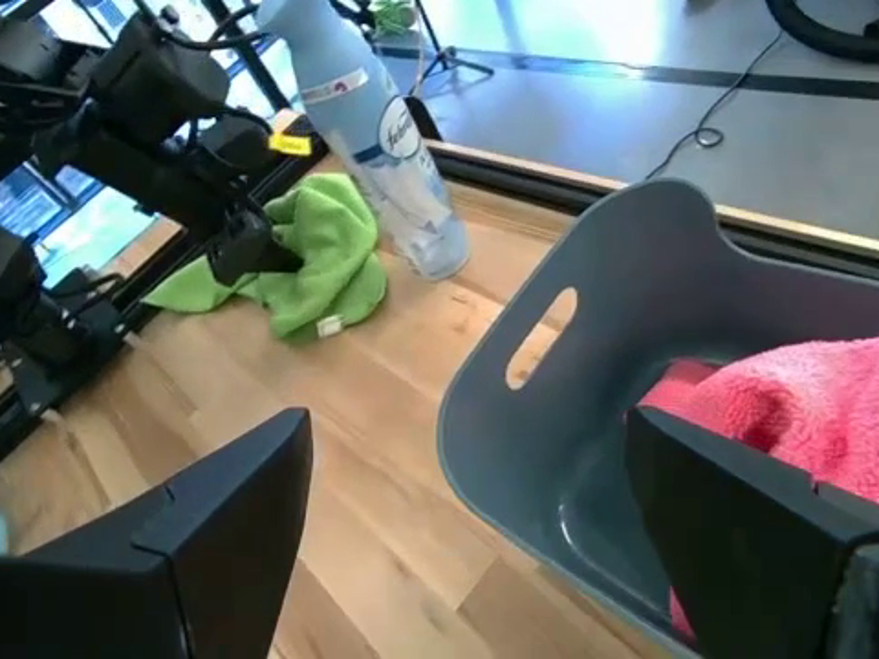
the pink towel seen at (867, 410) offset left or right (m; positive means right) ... +0.131
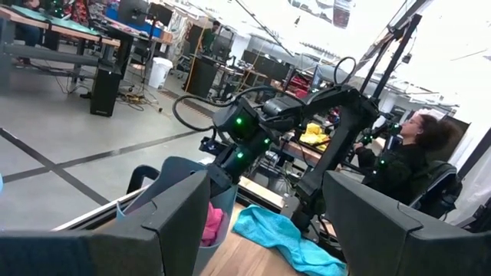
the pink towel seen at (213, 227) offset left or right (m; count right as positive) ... -0.076
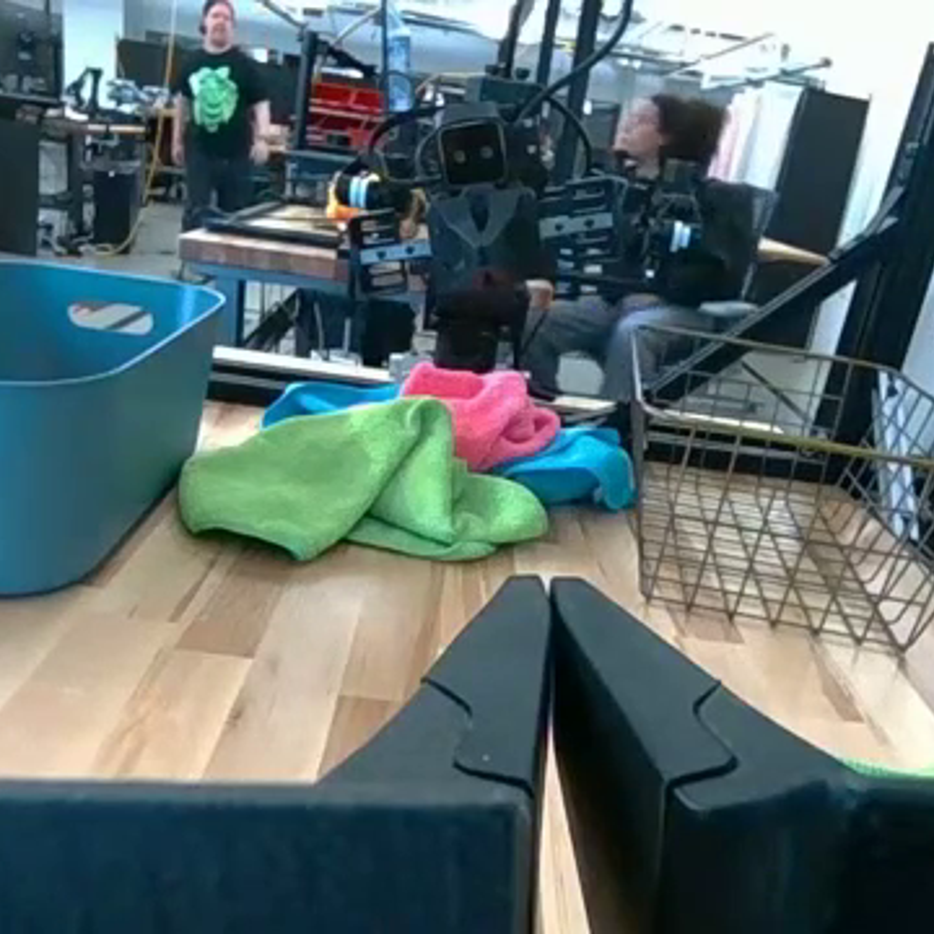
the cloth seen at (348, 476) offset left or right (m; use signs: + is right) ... -0.091
